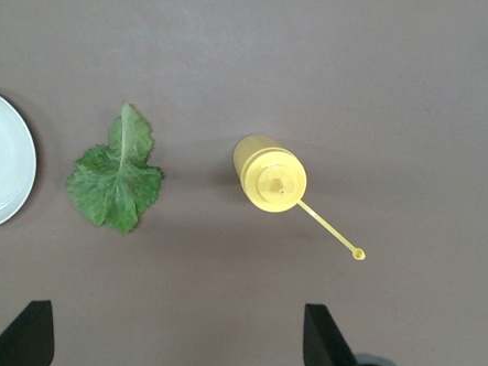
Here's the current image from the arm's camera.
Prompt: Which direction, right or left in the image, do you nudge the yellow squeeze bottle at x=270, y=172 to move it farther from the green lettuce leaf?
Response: right

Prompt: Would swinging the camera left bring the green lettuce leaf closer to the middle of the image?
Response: yes

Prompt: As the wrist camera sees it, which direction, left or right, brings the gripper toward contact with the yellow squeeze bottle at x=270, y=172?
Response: right

